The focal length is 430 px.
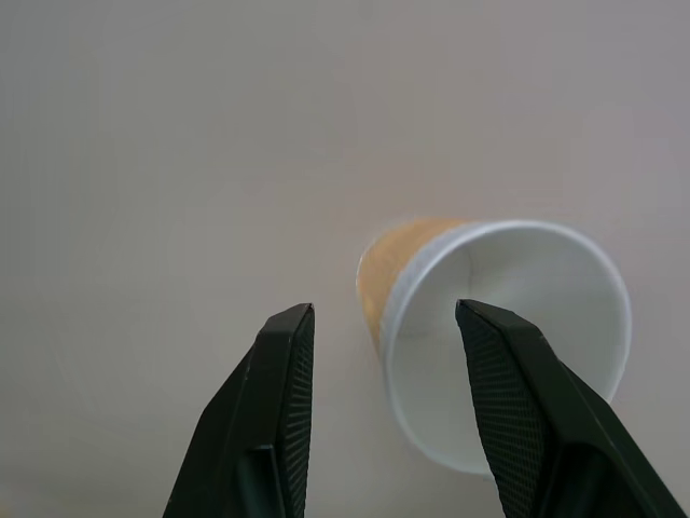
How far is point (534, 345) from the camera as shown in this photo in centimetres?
7.3

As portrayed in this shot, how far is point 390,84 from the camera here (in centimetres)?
17.4

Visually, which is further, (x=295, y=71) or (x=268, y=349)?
(x=295, y=71)

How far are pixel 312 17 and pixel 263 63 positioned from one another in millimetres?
26

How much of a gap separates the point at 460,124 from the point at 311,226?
3.05 inches

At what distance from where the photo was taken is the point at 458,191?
18.6 cm

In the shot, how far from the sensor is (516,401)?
6.9 cm

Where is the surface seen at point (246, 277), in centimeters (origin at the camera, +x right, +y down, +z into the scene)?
(-4.1, 0.9, 18.7)

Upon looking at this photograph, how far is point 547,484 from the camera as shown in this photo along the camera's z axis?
0.062m

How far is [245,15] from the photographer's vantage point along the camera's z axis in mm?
167

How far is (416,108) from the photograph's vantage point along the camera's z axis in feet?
0.582

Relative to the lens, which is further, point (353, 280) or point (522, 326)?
point (353, 280)

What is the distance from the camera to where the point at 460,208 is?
18.8cm

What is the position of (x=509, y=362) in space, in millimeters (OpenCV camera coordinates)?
(29, 18, 72)

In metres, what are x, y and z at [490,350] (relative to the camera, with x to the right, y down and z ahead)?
(0.029, 0.018, 0.081)

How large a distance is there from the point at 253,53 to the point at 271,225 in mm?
70

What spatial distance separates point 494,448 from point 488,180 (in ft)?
0.438

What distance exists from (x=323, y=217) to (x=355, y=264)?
0.084ft

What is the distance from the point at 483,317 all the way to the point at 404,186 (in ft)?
0.349

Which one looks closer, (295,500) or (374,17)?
(295,500)

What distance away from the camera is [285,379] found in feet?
0.225
